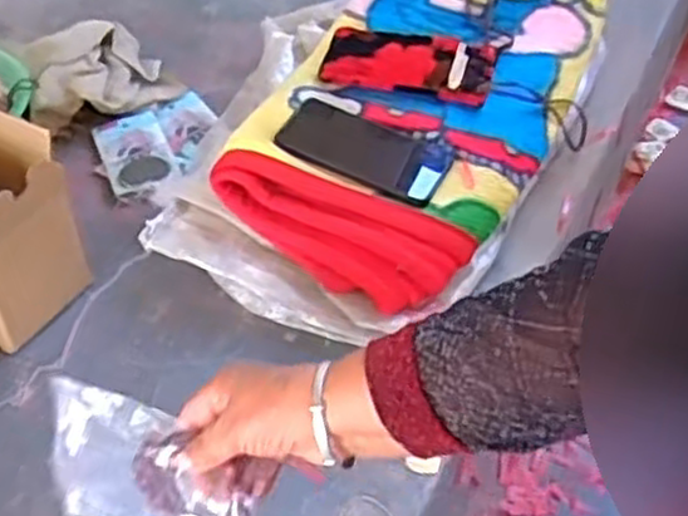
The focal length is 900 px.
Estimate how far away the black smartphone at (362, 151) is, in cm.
88.9
